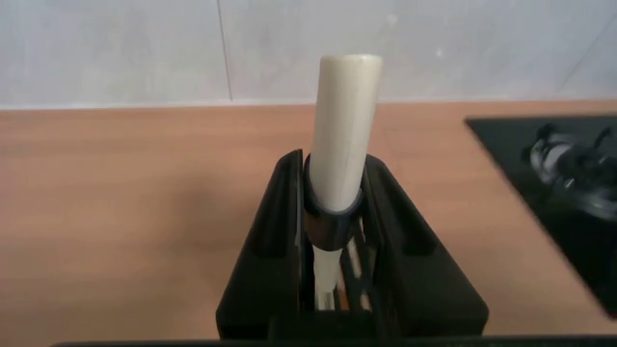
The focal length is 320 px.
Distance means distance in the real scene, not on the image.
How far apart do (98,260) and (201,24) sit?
41.4 cm

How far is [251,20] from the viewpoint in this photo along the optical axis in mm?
537

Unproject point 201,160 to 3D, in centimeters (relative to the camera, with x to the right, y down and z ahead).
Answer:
(-19.0, -3.1, 56.2)

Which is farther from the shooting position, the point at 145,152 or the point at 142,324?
the point at 145,152

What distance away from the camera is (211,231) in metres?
0.467

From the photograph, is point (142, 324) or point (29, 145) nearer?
point (142, 324)

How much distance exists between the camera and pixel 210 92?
25.86 inches

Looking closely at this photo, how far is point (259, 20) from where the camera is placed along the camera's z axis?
535 millimetres

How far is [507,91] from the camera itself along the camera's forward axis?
622mm

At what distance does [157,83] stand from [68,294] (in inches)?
16.30

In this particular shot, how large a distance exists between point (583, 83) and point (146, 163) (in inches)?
31.96

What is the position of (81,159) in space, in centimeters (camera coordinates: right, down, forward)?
(-38.8, -3.1, 53.1)

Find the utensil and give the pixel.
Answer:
(344,125)

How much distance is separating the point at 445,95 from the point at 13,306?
75.2 cm

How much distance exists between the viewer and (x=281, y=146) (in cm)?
60.1

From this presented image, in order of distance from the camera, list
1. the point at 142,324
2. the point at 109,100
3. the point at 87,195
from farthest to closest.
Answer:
the point at 109,100
the point at 87,195
the point at 142,324

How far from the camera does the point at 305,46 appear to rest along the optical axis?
575 mm

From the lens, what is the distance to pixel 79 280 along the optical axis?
1.300 ft
